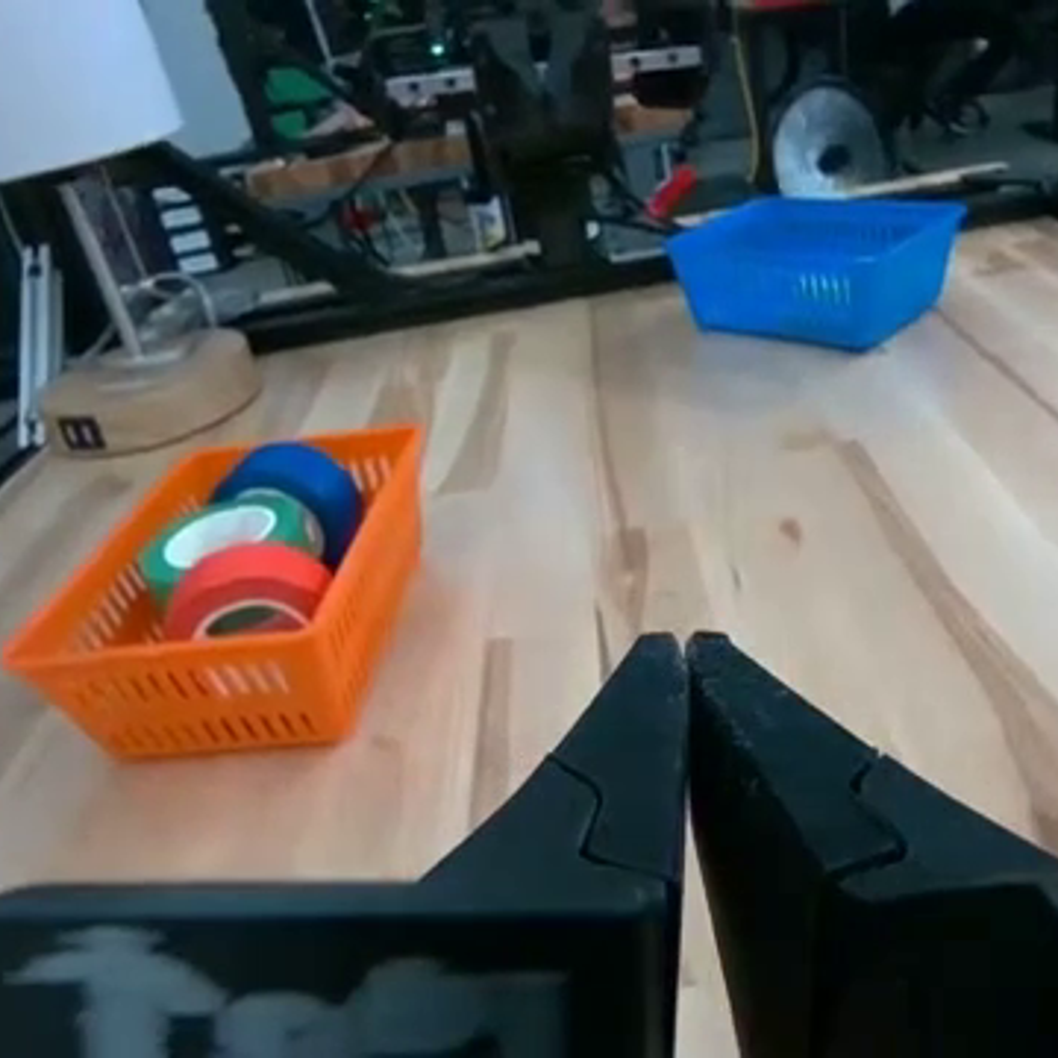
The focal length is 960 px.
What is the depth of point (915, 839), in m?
0.064
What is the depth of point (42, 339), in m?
0.656
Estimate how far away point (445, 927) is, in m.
0.034
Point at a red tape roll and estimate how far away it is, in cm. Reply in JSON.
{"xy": [251, 589], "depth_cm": 31.1}
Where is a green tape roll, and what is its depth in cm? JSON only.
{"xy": [265, 515], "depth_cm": 37.1}
